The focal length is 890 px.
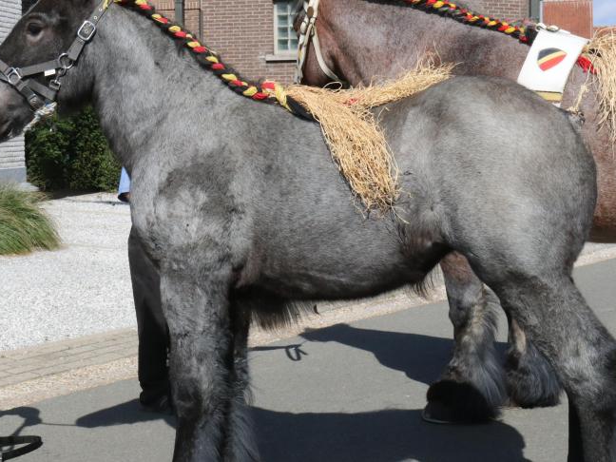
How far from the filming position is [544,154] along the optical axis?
10.4 ft

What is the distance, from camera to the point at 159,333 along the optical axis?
5278 mm

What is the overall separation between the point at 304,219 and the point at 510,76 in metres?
1.80

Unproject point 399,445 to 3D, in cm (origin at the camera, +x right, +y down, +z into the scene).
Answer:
(49, 114, 472)

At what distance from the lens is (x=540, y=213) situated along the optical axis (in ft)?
10.2

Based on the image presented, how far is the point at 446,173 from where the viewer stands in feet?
10.4

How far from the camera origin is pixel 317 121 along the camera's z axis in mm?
3442

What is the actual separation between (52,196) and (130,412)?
40.1ft

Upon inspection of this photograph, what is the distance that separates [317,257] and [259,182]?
0.36 metres

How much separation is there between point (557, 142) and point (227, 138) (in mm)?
1231

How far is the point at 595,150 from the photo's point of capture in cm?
428

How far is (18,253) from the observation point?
1029 cm

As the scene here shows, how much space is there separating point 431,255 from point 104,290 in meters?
5.95

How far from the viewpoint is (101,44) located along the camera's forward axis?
11.8 feet

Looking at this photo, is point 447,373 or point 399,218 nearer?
point 399,218

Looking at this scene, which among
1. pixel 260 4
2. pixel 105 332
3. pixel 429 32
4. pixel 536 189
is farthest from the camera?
pixel 260 4

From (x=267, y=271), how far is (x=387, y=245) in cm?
47

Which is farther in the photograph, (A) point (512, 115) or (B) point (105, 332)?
(B) point (105, 332)

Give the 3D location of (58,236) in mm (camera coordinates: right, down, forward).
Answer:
(-3023, 63, 10923)

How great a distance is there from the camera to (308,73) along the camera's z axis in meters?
5.84

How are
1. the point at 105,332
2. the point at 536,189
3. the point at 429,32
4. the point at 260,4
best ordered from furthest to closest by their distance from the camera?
the point at 260,4 > the point at 105,332 > the point at 429,32 > the point at 536,189

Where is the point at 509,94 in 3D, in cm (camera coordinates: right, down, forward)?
(75, -51, 332)
